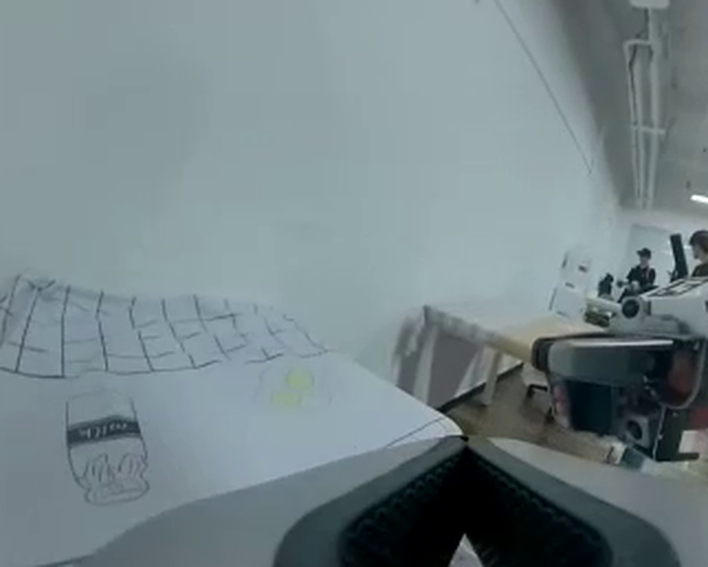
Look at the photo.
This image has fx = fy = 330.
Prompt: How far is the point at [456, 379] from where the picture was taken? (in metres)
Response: 1.86 m

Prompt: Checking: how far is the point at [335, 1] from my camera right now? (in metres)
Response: 0.76 m

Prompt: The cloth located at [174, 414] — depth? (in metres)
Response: 0.43 m

